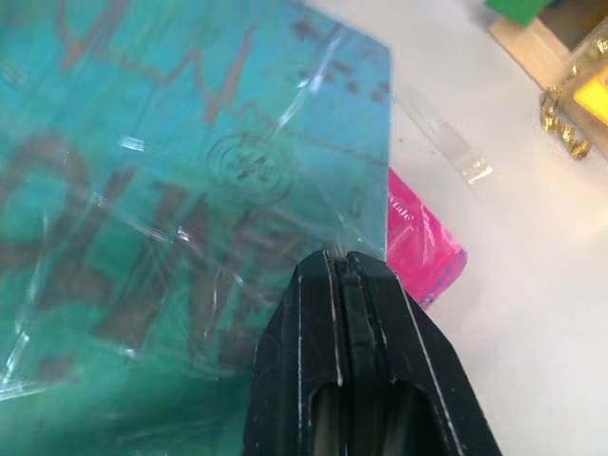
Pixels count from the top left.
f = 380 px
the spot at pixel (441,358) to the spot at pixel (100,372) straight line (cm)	6.9
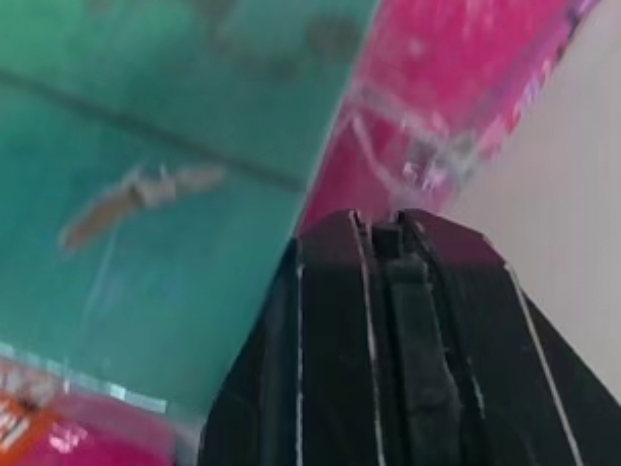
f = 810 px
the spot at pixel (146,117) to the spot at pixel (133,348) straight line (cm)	2.4
